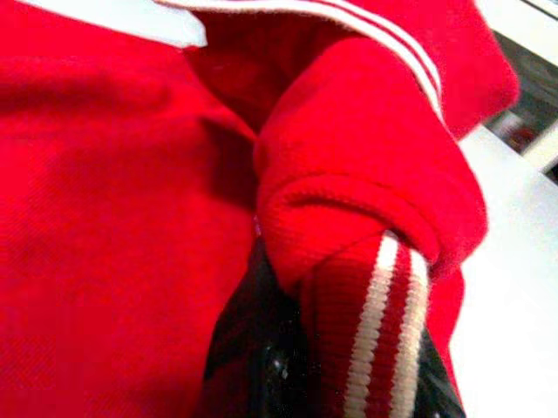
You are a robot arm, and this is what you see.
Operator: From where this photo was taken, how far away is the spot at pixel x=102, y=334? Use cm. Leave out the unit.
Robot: 10.7
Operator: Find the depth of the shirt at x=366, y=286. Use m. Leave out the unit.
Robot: 0.052
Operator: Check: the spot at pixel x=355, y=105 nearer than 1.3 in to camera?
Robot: nope
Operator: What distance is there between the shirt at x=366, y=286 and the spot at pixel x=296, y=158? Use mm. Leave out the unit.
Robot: 24
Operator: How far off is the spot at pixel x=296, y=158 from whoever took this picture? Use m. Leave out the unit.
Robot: 0.060
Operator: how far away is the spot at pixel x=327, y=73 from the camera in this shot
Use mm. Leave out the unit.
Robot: 73
